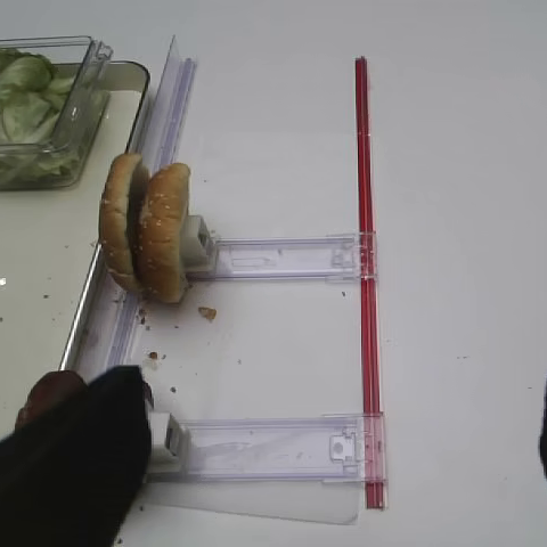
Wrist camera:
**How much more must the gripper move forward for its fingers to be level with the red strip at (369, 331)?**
22 cm.

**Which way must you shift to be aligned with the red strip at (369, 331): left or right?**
Right.

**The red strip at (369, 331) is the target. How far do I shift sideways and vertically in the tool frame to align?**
Right 2 cm, then down 11 cm.

